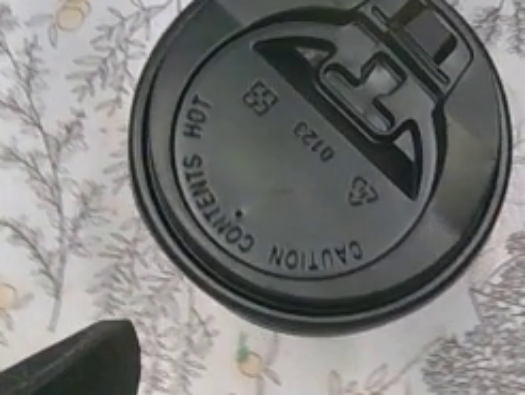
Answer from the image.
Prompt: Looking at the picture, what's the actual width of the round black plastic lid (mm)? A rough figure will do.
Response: 84

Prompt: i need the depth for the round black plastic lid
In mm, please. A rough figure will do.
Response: 184

